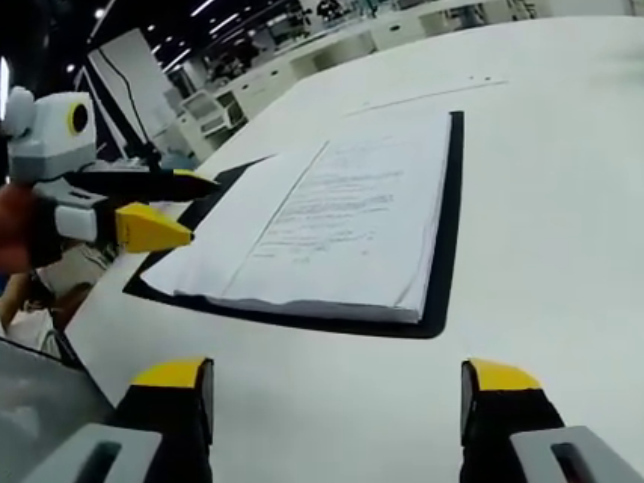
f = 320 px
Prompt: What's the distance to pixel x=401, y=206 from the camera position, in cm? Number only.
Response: 26.7

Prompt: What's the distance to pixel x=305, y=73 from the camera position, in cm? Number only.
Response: 262.5

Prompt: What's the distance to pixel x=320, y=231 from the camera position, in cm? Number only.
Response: 29.6

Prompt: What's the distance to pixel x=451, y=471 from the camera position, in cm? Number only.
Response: 11.5

